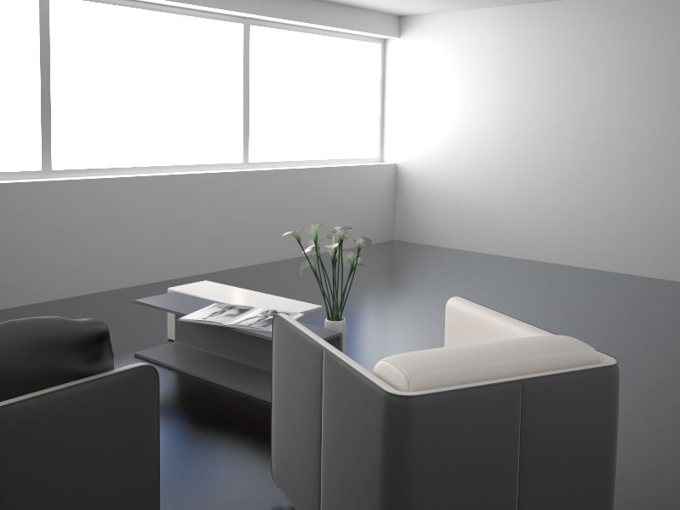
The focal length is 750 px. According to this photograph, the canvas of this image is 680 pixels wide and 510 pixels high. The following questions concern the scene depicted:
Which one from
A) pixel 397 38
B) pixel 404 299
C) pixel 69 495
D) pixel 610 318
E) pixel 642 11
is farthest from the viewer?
pixel 397 38

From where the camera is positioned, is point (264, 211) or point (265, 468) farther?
point (264, 211)

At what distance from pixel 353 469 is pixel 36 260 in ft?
13.0

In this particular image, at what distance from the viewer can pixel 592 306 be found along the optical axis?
18.3 feet

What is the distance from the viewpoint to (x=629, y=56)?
6.51 metres

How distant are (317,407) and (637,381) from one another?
92.6 inches

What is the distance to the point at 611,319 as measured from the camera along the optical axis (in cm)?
522

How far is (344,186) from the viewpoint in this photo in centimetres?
774

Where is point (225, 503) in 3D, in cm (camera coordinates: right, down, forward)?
(-40, 86, 269)

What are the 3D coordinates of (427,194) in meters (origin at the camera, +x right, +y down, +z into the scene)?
(0.96, -0.66, 8.14)

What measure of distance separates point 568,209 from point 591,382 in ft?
17.2

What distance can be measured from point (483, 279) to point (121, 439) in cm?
479

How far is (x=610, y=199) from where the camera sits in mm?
6810

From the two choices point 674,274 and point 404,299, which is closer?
point 404,299

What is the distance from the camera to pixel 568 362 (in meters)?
2.13

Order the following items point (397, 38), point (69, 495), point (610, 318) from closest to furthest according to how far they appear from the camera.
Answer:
point (69, 495), point (610, 318), point (397, 38)

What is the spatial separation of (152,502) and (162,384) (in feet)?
5.63

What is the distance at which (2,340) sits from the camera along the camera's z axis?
6.21 feet

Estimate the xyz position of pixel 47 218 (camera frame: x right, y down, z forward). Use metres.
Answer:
(-2.09, -0.26, 5.36)

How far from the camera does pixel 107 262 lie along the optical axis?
5.78m

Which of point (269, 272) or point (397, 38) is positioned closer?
point (269, 272)

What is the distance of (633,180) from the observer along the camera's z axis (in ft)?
21.8

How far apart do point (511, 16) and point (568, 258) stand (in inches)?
95.5
